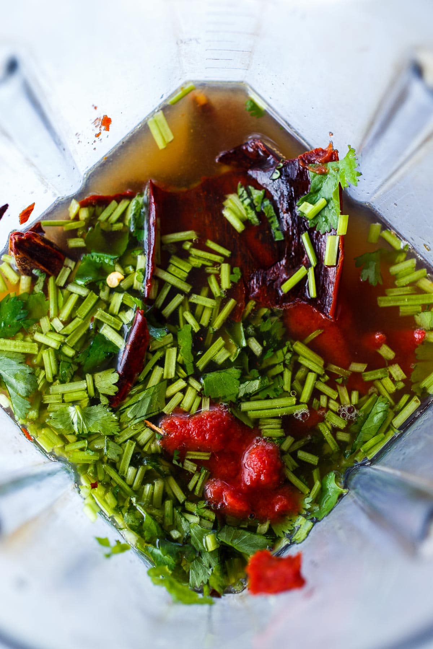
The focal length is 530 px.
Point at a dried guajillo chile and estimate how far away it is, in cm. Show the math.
Position in the image: (35, 253)
Opposite edges: (9, 240), (62, 266)
Apparent size = sqrt((62 - 9)^2 + (266 - 240)^2) = 59 px
True size ≈ 1.8 cm
Distance = focal length * true size / apparent size = 530 * 1.8 / 59 = 16.2 cm
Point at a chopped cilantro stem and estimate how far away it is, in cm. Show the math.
Position in the image: (275, 411)
Opposite edges: (248, 415), (304, 407)
Apparent size = sqrt((304 - 248)^2 + (415 - 407)^2) = 57 px
True size ≈ 1.7 cm
Distance = focal length * true size / apparent size = 530 * 1.7 / 57 = 15.8 cm
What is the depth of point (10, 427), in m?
0.16
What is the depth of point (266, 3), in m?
0.16
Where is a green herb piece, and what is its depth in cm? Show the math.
Position in the image: (330, 189)
Opposite edges: (315, 226), (349, 146)
Apparent size = sqrt((349 - 315)^2 + (226 - 146)^2) = 87 px
True size ≈ 2.6 cm
Distance = focal length * true size / apparent size = 530 * 2.6 / 87 = 15.8 cm
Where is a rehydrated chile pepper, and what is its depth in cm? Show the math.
Position in the image: (259, 237)
Opposite edges: (205, 179), (336, 301)
Apparent size = sqrt((336 - 205)^2 + (301 - 179)^2) = 179 px
True size ≈ 5.6 cm
Distance = focal length * true size / apparent size = 530 * 5.6 / 179 = 16.6 cm
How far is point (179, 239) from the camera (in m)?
0.17
